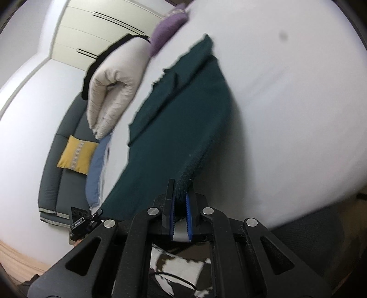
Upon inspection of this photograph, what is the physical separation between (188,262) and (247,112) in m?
0.386

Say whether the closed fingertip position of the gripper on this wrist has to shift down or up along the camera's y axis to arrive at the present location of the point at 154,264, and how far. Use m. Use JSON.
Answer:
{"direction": "down", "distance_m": 0.339}

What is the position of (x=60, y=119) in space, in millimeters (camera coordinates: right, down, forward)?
(-1708, -445, 1443)

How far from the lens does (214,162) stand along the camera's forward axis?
0.742ft

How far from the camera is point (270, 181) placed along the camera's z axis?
0.478 ft

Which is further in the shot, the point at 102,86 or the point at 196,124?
the point at 102,86

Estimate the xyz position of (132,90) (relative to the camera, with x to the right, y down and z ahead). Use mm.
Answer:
(-324, -408, 860)

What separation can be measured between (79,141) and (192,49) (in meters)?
1.585

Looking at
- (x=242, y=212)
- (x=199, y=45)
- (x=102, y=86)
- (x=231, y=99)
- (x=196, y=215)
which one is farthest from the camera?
(x=102, y=86)

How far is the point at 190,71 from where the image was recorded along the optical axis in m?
0.342

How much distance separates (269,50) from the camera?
181 mm

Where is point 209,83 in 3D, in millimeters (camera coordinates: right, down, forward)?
(63, -150, 286)

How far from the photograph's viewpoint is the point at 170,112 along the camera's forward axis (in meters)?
0.379

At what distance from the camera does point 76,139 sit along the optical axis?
1.353 metres

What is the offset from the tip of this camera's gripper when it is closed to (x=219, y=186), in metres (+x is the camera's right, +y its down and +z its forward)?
(0.058, 0.017, 0.075)

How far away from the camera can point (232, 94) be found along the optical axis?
0.773 feet

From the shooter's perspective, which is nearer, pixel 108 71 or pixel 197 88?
pixel 197 88

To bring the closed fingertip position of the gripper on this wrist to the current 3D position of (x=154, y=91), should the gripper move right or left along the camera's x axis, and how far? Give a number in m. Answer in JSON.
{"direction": "left", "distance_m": 0.105}

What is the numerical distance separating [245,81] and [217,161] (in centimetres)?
15.5

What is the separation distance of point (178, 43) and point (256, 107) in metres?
0.646

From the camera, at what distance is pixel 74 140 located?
1.340 m

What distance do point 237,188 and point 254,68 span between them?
0.709 feet

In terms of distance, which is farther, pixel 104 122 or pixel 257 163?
pixel 104 122

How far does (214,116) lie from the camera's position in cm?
24.7

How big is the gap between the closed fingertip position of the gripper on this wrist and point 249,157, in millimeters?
110

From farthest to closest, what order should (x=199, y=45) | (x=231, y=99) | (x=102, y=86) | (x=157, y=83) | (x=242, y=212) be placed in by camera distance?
(x=102, y=86), (x=157, y=83), (x=199, y=45), (x=231, y=99), (x=242, y=212)

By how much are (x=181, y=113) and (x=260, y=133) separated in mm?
206
